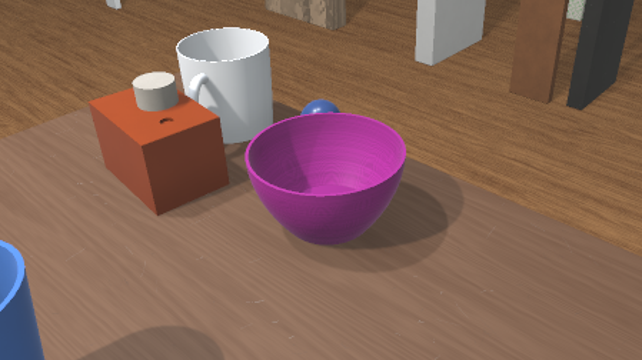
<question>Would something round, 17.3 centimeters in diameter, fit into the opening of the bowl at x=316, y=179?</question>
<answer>no</answer>
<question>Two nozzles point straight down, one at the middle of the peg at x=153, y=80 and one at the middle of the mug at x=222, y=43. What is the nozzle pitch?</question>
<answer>approximately 9.9 centimeters</answer>
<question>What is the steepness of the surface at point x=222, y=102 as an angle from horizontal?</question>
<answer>approximately 88°</answer>
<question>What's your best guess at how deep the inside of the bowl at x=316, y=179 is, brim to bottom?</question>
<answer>approximately 6.1 centimeters</answer>
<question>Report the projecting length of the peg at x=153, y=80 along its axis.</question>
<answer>approximately 2.2 centimeters</answer>
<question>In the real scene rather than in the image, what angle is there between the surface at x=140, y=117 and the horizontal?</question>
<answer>approximately 1°</answer>
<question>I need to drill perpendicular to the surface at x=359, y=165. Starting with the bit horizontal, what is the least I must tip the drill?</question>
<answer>approximately 27°</answer>
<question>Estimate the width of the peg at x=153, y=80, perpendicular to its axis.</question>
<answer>approximately 3.6 centimeters</answer>
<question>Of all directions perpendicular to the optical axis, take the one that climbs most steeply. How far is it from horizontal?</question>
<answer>approximately 56°</answer>
